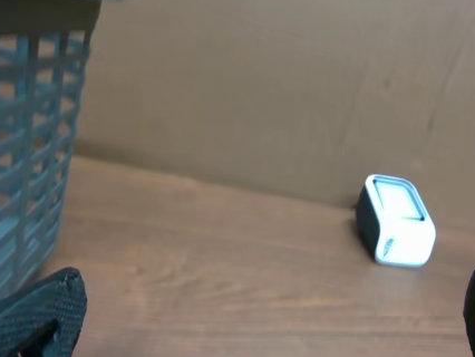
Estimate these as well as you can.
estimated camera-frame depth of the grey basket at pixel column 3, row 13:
0.171 m
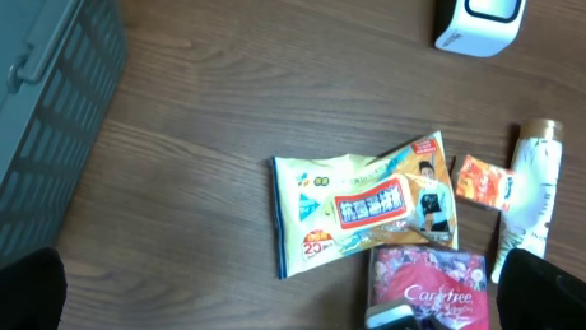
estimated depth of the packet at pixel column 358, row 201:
0.473 m
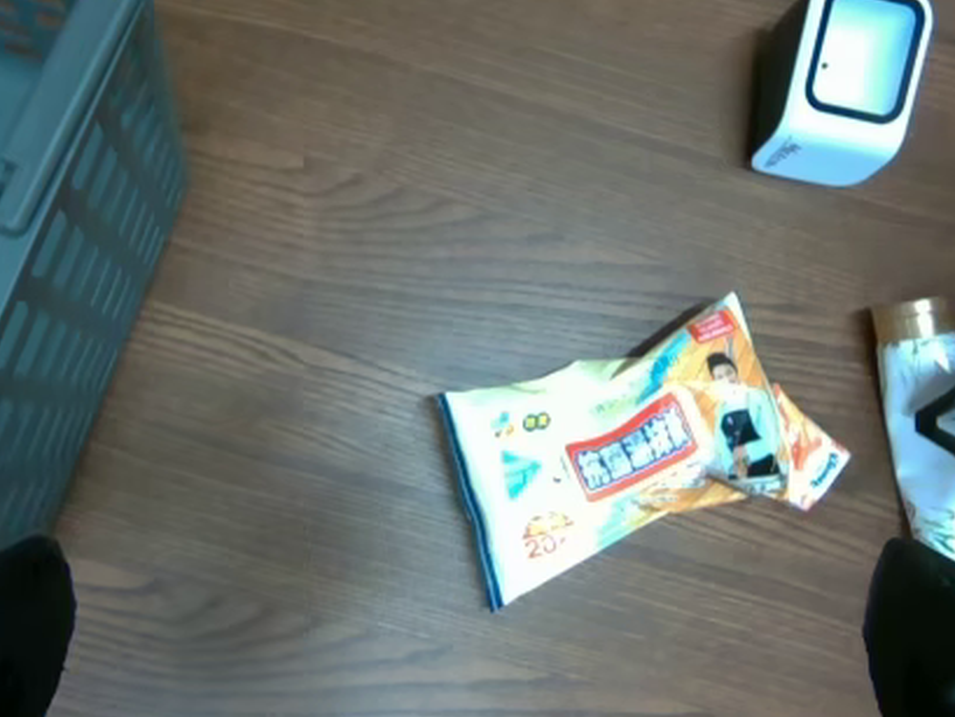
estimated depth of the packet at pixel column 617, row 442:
0.471 m
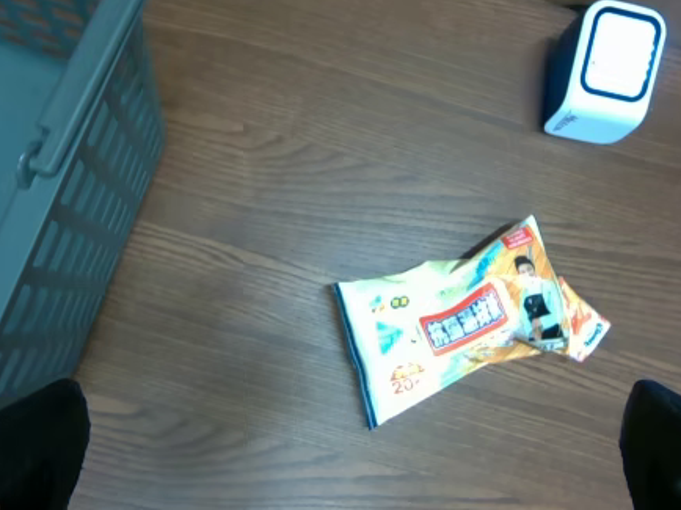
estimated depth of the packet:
0.471 m
